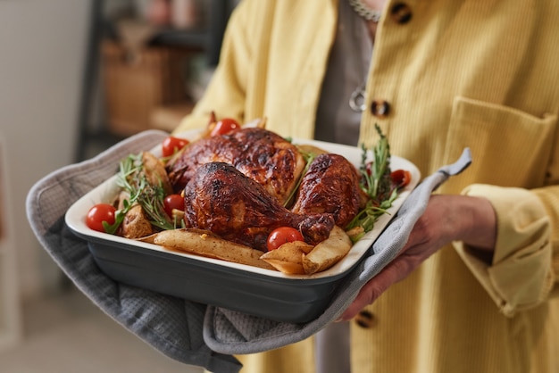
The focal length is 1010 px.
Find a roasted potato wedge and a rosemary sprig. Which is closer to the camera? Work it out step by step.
Roasted potato wedge: pixel (210, 246), depth ≈ 84.8 cm
Rosemary sprig: pixel (374, 186), depth ≈ 97.0 cm
Comparison: 84.8 < 97.0
Closer to the camera: roasted potato wedge
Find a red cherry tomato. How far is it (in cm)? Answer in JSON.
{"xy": [283, 236], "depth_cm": 85.0}
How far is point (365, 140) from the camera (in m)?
1.098
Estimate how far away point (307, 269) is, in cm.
82.1
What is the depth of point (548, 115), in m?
1.046
